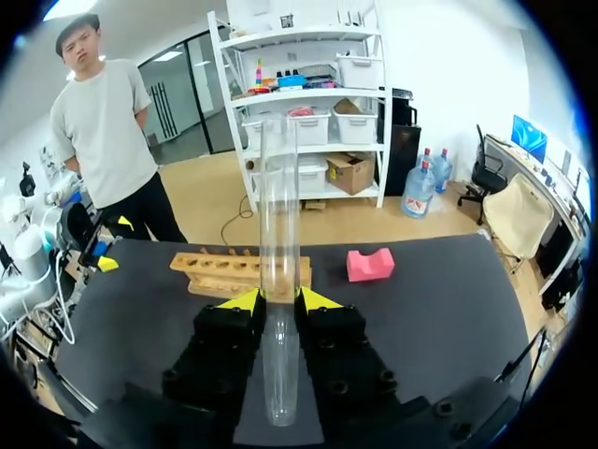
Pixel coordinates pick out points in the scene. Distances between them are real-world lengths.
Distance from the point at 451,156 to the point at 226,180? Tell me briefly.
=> My estimate is 2.82 metres.
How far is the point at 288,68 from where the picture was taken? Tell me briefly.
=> About 1.37 metres from the camera.
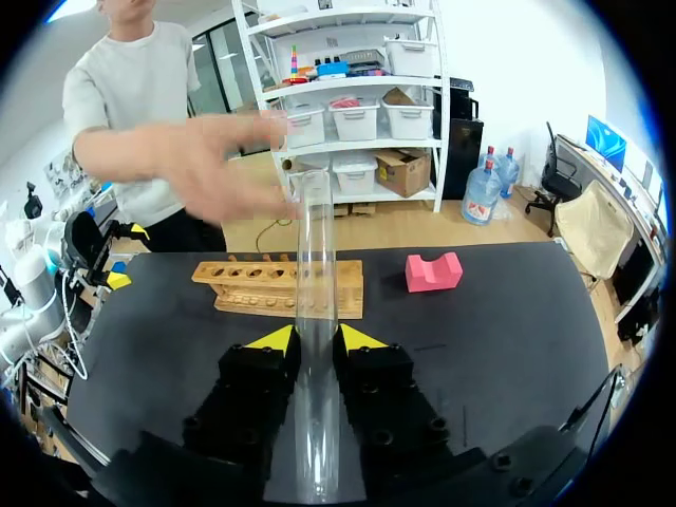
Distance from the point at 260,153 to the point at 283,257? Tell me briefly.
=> My estimate is 3.29 metres.
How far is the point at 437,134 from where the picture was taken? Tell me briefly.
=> About 1.25 metres from the camera.
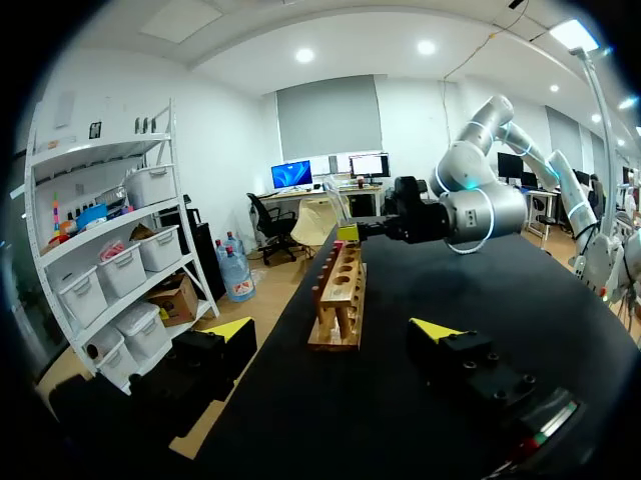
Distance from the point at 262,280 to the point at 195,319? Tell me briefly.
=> My estimate is 0.91 metres.
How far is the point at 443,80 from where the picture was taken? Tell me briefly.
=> About 2.10 metres from the camera.
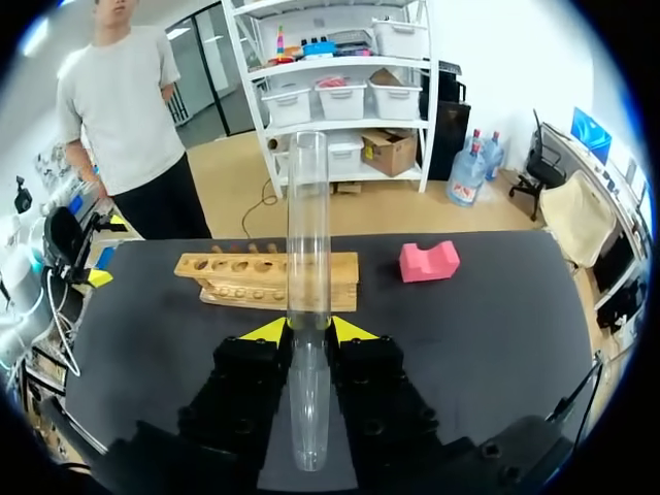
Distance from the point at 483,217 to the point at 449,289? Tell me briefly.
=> My estimate is 1.50 metres.
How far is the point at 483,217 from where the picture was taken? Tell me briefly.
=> About 1.29 metres from the camera.
